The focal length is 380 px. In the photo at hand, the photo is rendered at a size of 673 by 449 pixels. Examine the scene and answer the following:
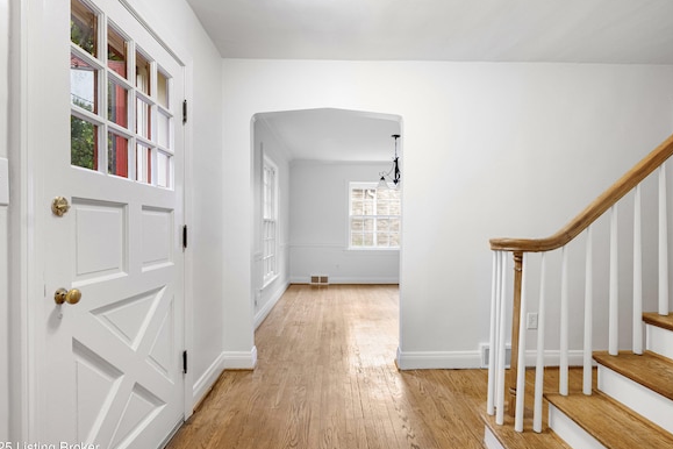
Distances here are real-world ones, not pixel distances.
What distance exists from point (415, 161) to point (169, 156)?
182cm

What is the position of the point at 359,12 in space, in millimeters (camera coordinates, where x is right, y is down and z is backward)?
(145, -1316, -2314)

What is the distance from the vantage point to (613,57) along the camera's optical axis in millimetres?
2881

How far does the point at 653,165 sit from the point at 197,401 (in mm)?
2817

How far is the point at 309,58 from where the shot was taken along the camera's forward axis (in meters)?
2.96

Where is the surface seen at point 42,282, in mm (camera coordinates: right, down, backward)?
(-875, 171, -1132)

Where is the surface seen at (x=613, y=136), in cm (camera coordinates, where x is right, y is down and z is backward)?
(224, -71, -300)

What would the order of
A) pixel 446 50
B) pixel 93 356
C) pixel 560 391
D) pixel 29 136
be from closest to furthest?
1. pixel 29 136
2. pixel 93 356
3. pixel 560 391
4. pixel 446 50

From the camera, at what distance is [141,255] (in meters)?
1.73

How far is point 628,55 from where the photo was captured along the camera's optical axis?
2841 millimetres

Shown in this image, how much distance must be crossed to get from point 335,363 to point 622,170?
9.26 ft

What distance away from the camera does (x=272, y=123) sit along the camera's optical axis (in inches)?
194

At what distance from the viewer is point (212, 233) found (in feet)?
8.90

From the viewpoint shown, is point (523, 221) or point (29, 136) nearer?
point (29, 136)

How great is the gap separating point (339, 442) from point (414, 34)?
2.58 m

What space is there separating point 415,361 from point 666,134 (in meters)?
2.75

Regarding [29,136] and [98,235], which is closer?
[29,136]

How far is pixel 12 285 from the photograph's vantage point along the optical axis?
1.05 m

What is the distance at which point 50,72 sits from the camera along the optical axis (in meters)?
1.17

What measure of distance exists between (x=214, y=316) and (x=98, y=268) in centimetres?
144

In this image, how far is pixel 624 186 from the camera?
171 centimetres

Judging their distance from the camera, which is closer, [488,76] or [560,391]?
[560,391]

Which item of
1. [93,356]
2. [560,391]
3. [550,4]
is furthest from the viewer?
[550,4]
